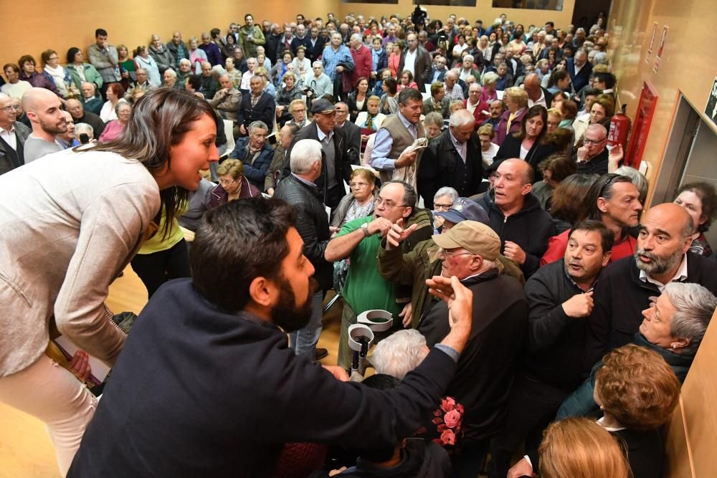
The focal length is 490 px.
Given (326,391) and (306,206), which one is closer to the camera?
(326,391)

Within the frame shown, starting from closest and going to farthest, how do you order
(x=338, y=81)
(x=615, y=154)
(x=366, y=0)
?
(x=615, y=154), (x=338, y=81), (x=366, y=0)

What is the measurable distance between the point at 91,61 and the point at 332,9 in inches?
489

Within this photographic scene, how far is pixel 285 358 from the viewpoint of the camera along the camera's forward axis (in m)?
1.02

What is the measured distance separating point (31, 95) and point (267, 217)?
322 centimetres

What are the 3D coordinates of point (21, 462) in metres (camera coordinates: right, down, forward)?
(-1.72, 1.14, 2.51)

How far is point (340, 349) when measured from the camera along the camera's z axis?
297cm

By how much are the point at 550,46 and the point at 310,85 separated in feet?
20.1

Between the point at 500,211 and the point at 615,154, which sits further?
the point at 615,154

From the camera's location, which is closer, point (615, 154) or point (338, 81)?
point (615, 154)

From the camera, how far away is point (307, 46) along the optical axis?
13172 millimetres

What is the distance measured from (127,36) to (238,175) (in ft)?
31.4

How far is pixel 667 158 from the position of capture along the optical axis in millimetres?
3646

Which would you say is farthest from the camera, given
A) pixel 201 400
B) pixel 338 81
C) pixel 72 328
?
pixel 338 81

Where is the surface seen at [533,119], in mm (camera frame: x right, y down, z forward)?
(1583, -1082, 4445)

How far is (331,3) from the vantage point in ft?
65.6

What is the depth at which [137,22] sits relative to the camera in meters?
11.6

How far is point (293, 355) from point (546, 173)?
3.03 metres

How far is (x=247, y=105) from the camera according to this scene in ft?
23.9

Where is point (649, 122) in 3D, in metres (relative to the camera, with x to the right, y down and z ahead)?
(2.55, -1.02, 4.31)

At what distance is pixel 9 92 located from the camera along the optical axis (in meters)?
7.65

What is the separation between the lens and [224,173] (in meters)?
3.91

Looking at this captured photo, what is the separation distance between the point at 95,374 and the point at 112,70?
10.0 m
